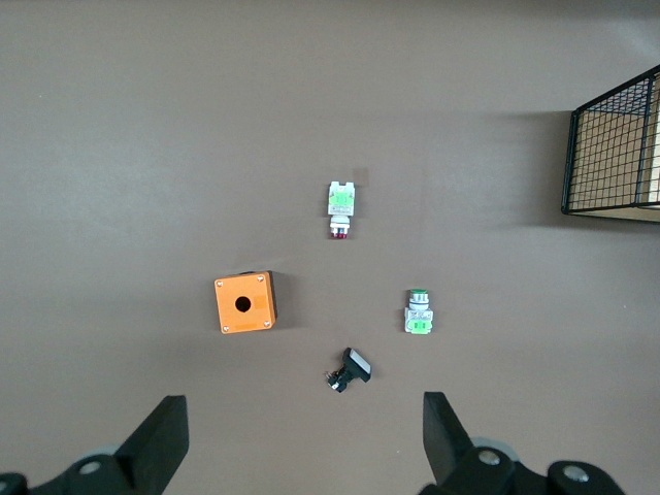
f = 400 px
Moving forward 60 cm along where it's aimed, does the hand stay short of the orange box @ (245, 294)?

no

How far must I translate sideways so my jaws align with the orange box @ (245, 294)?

Close to 11.1 cm left.

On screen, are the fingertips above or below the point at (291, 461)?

The fingertips appear above the point at (291, 461) in the shot.

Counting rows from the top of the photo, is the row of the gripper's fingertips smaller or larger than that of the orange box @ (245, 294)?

The row number is larger for the gripper's fingertips.

